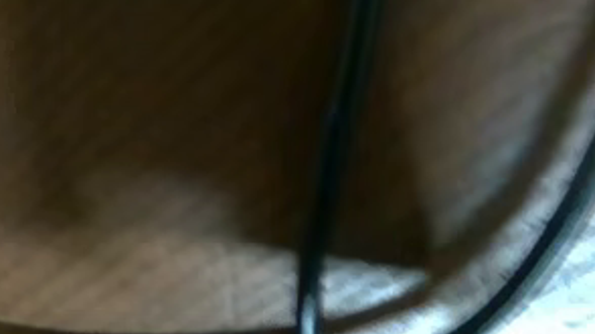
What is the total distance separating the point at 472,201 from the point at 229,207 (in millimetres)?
41

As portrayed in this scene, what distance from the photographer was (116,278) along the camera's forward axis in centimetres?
12.2

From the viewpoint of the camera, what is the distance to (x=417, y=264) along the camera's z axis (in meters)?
0.113

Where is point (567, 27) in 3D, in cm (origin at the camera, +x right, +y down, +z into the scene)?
(3.9, -2.0, 9.9)

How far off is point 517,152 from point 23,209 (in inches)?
3.45

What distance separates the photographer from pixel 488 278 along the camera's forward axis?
0.112 meters

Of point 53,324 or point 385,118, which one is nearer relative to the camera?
point 385,118

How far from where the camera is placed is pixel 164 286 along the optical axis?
4.75 inches

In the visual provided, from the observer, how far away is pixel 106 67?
110 mm

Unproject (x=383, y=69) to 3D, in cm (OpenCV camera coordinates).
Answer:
(1.3, -1.5, 10.4)

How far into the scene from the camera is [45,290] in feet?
0.409

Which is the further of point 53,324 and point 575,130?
point 53,324

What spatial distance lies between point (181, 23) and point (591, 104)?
0.211 feet

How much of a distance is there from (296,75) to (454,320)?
0.165 ft

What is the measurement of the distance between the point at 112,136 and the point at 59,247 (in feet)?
0.084

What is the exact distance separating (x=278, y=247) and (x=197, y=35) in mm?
39

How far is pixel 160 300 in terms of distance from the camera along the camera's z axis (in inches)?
4.80

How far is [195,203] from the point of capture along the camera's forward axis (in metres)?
0.115

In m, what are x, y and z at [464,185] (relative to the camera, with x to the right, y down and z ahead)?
(0.027, 0.003, 0.108)

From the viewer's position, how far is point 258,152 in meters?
0.111
